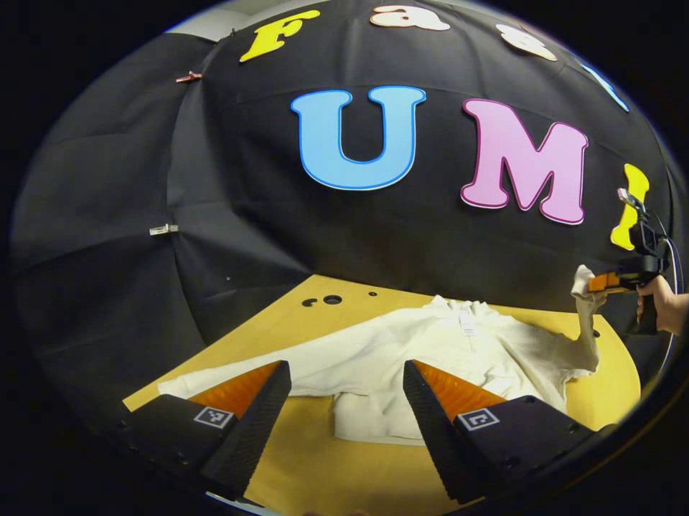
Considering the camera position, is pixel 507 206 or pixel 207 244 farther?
pixel 207 244

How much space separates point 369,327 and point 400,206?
0.328 metres

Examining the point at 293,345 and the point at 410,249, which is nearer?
the point at 293,345

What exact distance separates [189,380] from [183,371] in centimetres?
4.5

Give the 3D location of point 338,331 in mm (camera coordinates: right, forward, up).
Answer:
(-14, 483, -184)

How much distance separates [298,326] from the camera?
49.8 centimetres

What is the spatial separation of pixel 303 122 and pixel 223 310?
2.380 feet

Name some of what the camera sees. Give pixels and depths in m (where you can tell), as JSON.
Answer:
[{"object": "wooden table", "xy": [322, 473]}, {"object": "cream long-sleeved garment", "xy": [438, 355], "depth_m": 0.388}, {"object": "sleeve", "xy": [584, 323]}]

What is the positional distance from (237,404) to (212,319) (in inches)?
29.69

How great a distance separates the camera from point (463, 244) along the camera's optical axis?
0.512 meters

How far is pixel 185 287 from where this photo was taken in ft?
2.081

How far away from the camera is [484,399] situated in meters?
0.078

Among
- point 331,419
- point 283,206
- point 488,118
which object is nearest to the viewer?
point 331,419

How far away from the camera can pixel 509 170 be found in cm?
37.2

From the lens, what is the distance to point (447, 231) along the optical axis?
0.510 metres

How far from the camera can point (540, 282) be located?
0.457 m

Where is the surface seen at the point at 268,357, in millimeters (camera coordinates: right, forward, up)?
(-146, 383, -213)

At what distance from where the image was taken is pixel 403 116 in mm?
415
